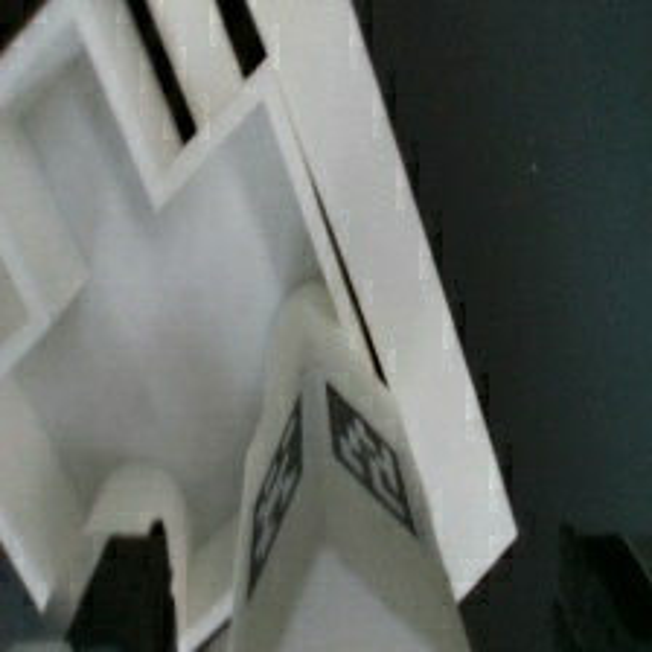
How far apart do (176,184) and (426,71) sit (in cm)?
7.7

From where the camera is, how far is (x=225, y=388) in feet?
0.498

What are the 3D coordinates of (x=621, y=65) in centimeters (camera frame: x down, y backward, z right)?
(-4.6, -14.9, 9.4)

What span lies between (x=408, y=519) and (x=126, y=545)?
0.167 feet

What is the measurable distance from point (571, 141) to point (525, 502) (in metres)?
0.076

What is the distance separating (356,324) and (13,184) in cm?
9.3

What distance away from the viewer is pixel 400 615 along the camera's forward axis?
67mm

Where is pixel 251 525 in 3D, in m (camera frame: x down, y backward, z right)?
(0.025, -0.100, -0.017)

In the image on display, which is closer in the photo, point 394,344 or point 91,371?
point 394,344

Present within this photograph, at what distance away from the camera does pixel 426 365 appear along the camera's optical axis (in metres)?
0.128

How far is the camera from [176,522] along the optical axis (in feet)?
0.479

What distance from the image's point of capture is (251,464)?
119 mm

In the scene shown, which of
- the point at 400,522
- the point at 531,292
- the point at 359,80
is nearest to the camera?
the point at 400,522

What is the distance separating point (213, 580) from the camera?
0.148 metres

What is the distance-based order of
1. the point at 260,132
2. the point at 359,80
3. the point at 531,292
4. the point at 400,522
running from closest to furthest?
1. the point at 400,522
2. the point at 359,80
3. the point at 260,132
4. the point at 531,292

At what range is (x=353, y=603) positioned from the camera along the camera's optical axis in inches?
2.55

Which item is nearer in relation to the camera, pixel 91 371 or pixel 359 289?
pixel 359 289

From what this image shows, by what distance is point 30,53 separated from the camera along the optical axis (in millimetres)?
107

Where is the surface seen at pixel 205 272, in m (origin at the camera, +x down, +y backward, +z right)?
(-0.009, -0.144, -0.039)

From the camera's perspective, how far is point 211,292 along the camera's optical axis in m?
0.146

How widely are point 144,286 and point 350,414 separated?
0.079 m

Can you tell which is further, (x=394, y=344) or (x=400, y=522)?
(x=394, y=344)

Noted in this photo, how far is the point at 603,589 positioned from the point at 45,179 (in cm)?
14.9
